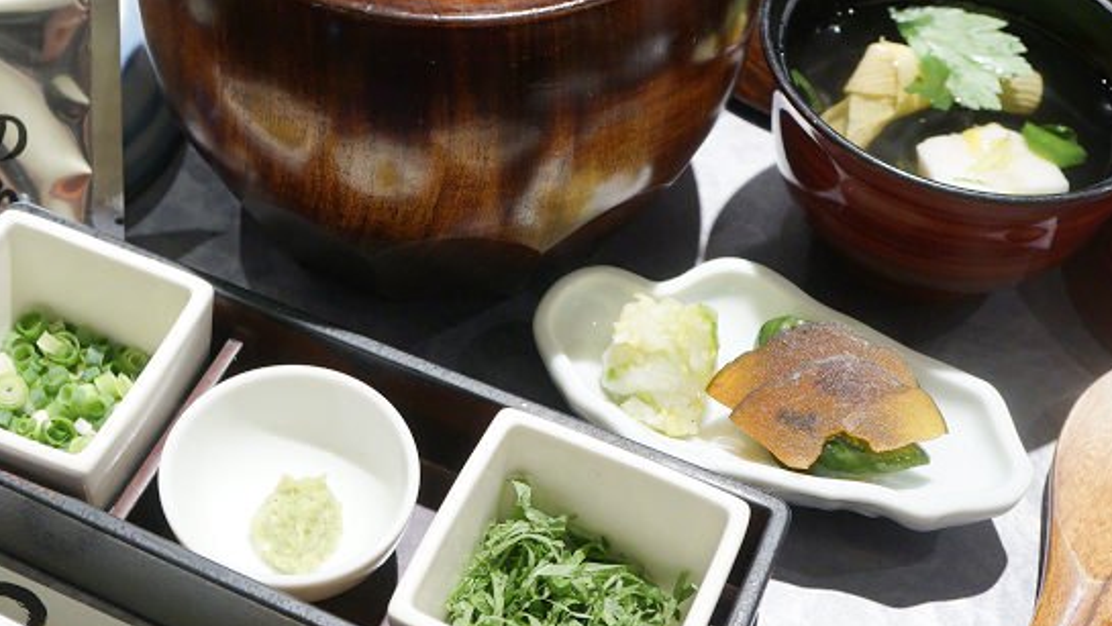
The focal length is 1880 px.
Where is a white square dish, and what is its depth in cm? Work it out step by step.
Position in the image: (598, 508)
Endpoints: (407, 565), (741, 541)
Apparent span = √((741 − 407)² + (565 − 541)²) = 335 px
Real span ≈ 7.1 cm
Depth = focal length × real span / apparent span = 1880 × 7.1 / 335 = 39.8 cm
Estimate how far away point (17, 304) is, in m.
0.453
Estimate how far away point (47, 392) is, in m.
0.436
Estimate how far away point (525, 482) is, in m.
0.409
